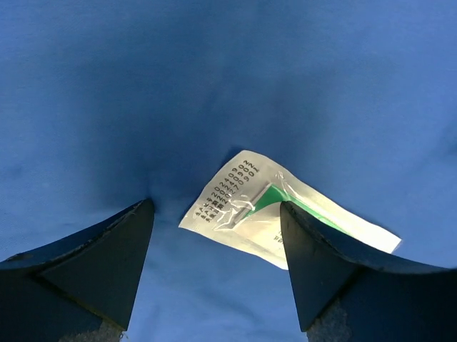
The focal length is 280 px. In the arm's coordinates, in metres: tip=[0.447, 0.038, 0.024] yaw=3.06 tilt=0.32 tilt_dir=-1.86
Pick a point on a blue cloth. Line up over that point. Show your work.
Blue cloth: at (129, 97)
Where the gripper would land: (217, 206)
Offset right in the image ≈ -0.036 m
Offset up in the image ≈ 0.058 m
Image right, in the arm's axes = (cos(yaw), sin(yaw)) = (cos(3.06), sin(3.06)) = (-0.997, 0.082)
Image up, in the arm's axes = (-sin(yaw), cos(yaw)) = (-0.082, -0.997)
Move = offset right × image right + offset up × image up = -0.036 × (-0.997, 0.082) + 0.058 × (-0.082, -0.997) = (0.031, -0.061) m
New position = tip + move = (0.447, 0.038) + (0.031, -0.061) = (0.478, -0.023) m
Distance to move = √(0.031² + (-0.061)²) = 0.068 m
Lined up before moving (within 0.02 m)? 0.068 ≥ 0.02, so no
